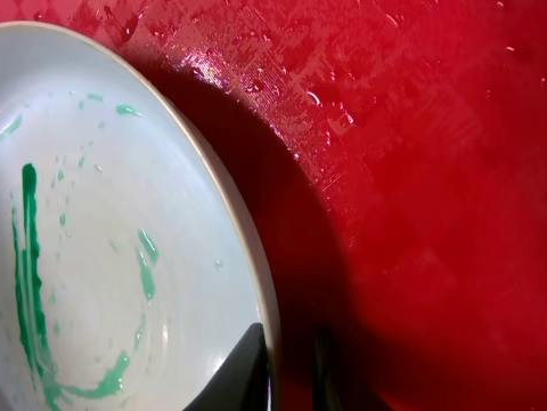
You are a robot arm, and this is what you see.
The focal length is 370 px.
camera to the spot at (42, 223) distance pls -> 14.0 cm.
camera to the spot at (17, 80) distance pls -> 12.8 cm.
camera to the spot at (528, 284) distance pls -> 7.5 cm.
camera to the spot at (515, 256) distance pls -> 7.5 cm.
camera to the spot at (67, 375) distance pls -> 14.4 cm.
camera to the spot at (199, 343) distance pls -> 11.1 cm.
